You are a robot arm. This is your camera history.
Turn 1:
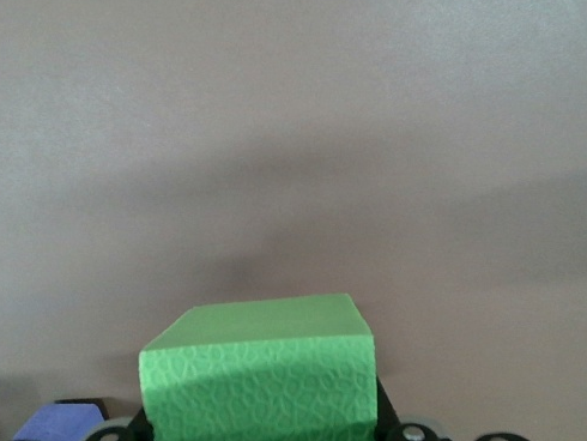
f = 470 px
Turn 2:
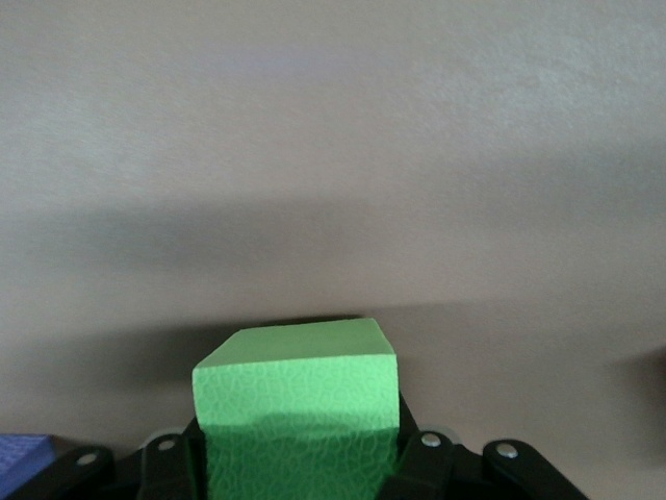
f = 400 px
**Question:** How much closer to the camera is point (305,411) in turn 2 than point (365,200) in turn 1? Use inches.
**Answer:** 8.1 inches.

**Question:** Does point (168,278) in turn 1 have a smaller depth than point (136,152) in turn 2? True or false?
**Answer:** False.

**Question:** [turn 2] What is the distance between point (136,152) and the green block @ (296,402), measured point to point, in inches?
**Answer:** 5.1 inches.

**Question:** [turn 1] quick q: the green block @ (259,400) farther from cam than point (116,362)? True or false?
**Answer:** False.

